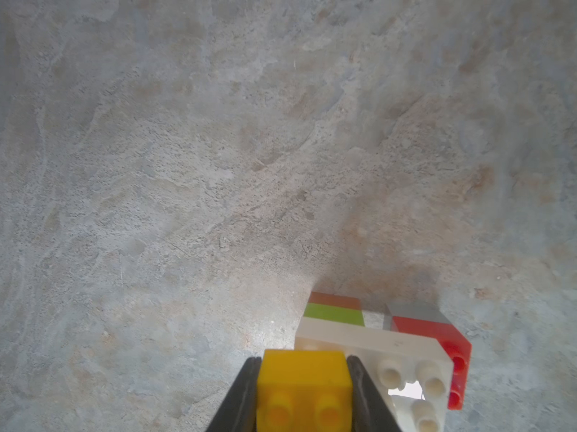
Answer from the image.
Question: If you stretched a string from the yellow lego brick at (x=304, y=389) straight to the spot at (x=155, y=91), how long would it be? Give it in millimeters.
Answer: 198 mm

Question: If you stretched a string from the spot at (x=152, y=102) straight to the spot at (x=436, y=41), how long would it be? Give it in millimeters.
Answer: 188 mm

Question: If you stretched a string from the spot at (x=54, y=92) straight to the spot at (x=200, y=386), how long would it be? Give it in millimeters.
Answer: 238 mm

Question: If you stretched a string from the spot at (x=188, y=128) straight to the spot at (x=328, y=164), how long would it be? Give it in millimeters.
Answer: 101 mm

Question: Assess if the yellow lego brick at (x=304, y=389) is at a larger distance from the camera than the spot at (x=188, y=128).
Answer: no

Question: quick q: the spot at (x=436, y=41) farther from cam than the spot at (x=200, y=386)?
Answer: no

Question: Is the spot at (x=155, y=91) less than 90 mm from the camera?
Answer: no

Question: Less than 300 mm from the camera: is that where the spot at (x=54, y=92) is?
Answer: yes

